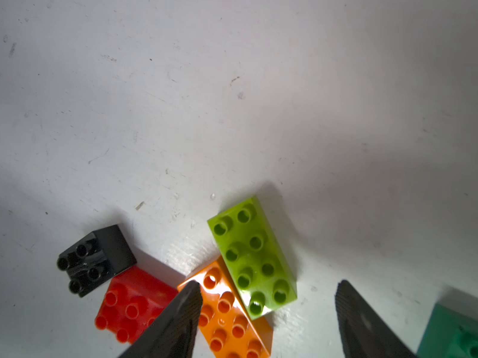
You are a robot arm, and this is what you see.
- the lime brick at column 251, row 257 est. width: 3.4 cm
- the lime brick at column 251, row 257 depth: 12.3 cm
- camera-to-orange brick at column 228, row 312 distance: 12.2 cm
